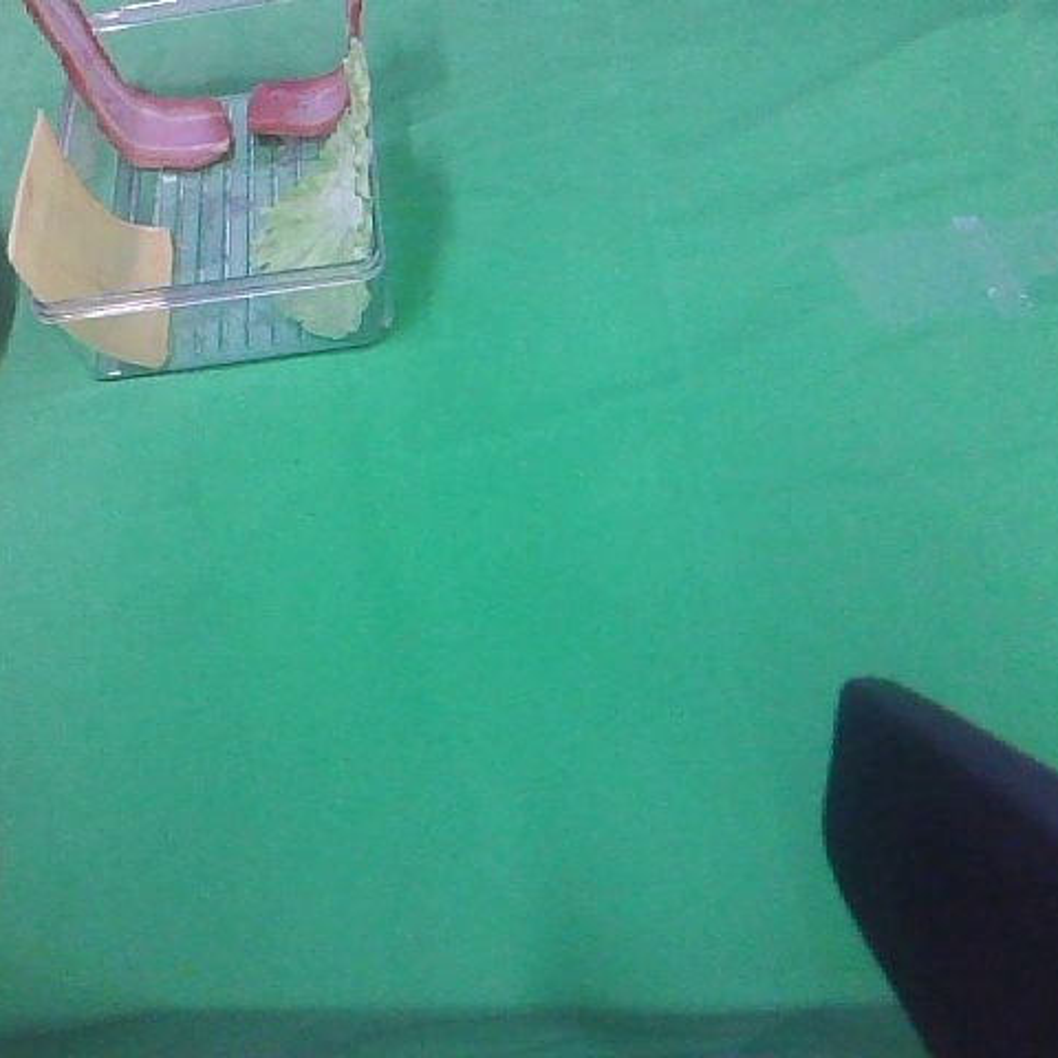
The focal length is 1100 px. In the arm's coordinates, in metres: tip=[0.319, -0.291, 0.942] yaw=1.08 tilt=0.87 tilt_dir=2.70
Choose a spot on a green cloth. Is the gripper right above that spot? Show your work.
Green cloth: at (393, 673)
Spot straight below the gripper: (416, 974)
Offset right in the picture ≈ -0.006 m
Offset up in the picture ≈ 0.089 m
Picture right, in the arm's axes = (cos(yaw), sin(yaw)) = (cos(1.08), sin(1.08)) = (0.471, 0.882)
Picture up, in the arm's axes = (-sin(yaw), cos(yaw)) = (-0.882, 0.471)
Move = offset right × picture right + offset up × picture up = -0.006 × (0.471, 0.882) + 0.089 × (-0.882, 0.471) = (-0.081, 0.037) m
New position = tip + move = (0.319, -0.291) + (-0.081, 0.037) = (0.238, -0.254) m
Distance to move = √((-0.081)² + 0.037²) = 0.089 m
Lined up (within 0.02 m)? 0.089 ≥ 0.02, so no
